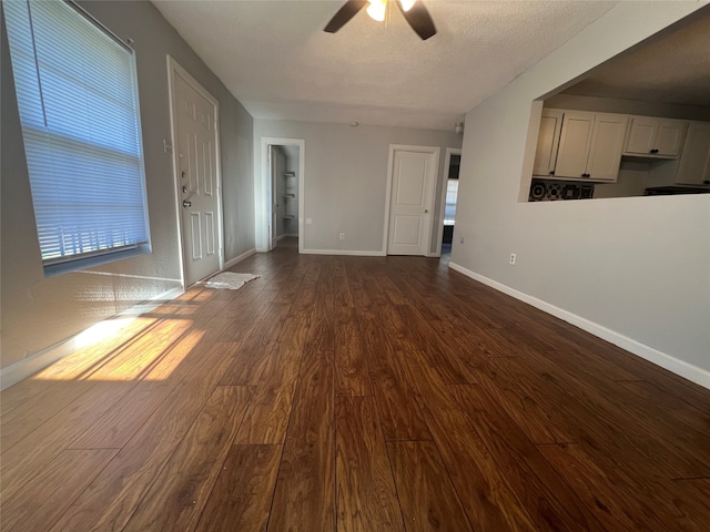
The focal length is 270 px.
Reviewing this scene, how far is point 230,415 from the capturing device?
1088 millimetres

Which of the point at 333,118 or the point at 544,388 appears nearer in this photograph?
the point at 544,388

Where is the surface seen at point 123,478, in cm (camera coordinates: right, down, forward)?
(-70, 65, 82)

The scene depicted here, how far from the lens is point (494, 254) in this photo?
127 inches

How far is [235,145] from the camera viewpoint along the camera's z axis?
3.93 meters

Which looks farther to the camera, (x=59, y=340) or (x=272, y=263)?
(x=272, y=263)

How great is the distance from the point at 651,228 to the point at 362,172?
397cm

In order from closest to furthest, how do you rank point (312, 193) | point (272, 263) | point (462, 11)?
point (462, 11), point (272, 263), point (312, 193)

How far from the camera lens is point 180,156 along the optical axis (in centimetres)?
247

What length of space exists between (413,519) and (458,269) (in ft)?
11.8

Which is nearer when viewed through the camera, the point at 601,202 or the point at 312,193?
the point at 601,202

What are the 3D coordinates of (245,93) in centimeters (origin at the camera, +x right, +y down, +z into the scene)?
(-148, -234, 365)

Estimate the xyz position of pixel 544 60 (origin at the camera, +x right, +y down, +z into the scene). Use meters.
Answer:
(1.77, -1.93, 2.53)

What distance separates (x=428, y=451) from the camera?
959mm

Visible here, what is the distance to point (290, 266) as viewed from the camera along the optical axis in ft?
13.1

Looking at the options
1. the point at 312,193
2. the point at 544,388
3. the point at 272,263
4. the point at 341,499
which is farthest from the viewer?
the point at 312,193

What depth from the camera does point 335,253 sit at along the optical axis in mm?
5211

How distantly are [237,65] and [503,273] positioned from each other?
371 cm

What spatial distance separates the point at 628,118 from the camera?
315cm

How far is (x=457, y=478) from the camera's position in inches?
34.2

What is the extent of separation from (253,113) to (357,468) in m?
5.10

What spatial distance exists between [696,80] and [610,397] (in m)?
3.56

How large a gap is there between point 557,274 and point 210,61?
13.2ft
